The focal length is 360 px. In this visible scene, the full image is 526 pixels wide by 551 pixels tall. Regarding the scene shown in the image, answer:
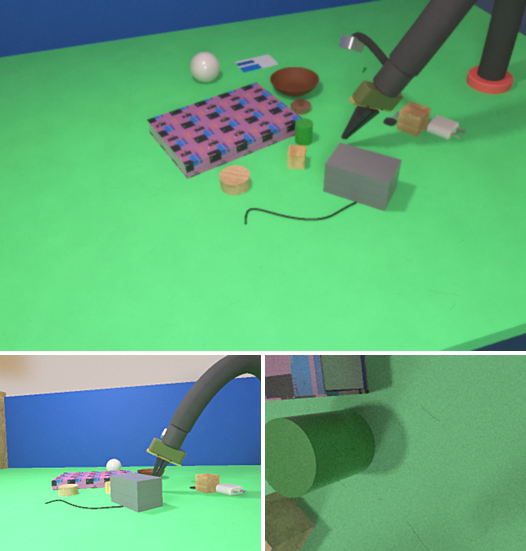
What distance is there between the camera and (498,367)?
13.2 centimetres

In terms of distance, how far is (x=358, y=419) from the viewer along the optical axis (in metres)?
0.165

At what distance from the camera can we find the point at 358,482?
0.178 metres

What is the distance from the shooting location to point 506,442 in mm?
135

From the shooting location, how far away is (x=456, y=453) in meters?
0.148

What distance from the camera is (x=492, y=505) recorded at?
0.470ft
